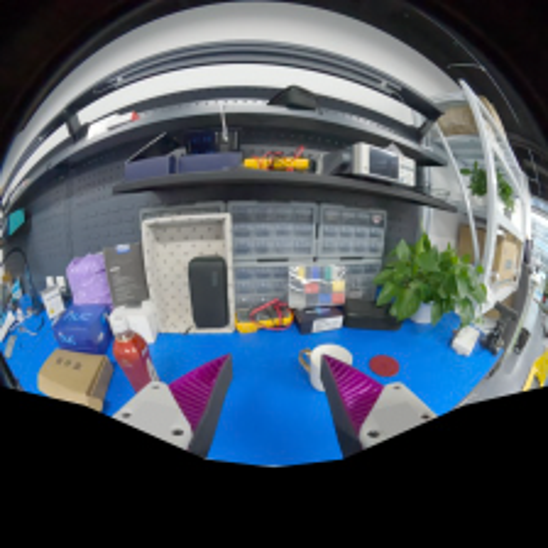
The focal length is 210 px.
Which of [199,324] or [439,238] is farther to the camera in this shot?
[439,238]

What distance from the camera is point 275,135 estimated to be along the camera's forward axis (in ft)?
2.286

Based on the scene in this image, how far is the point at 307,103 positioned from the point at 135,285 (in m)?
0.770

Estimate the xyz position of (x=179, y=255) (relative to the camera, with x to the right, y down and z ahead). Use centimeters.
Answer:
(-29.2, -5.2, 60.8)

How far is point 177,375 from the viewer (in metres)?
0.440

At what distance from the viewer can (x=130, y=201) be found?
679mm

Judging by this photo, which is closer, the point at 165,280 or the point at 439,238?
the point at 165,280

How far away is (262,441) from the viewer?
0.954 feet

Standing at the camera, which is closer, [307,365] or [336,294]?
[307,365]

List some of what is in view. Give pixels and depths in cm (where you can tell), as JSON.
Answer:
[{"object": "potted plant", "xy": [429, 277], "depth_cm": 56.9}, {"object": "white mug", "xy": [316, 353]}, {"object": "blue bag", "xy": [86, 326]}, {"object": "small red container", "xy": [130, 358], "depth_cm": 26.2}, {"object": "cardboard box", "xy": [74, 375]}, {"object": "blue table", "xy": [270, 404], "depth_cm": 38.0}]

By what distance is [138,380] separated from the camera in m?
0.280

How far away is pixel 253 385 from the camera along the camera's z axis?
43.5 cm

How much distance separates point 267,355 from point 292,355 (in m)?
0.065

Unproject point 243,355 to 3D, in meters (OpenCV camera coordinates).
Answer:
(-0.085, 0.221, 0.534)

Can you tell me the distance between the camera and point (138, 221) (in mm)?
713

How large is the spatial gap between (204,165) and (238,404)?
0.606m

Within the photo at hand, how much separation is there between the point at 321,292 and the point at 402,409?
0.625m

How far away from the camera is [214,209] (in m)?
0.598
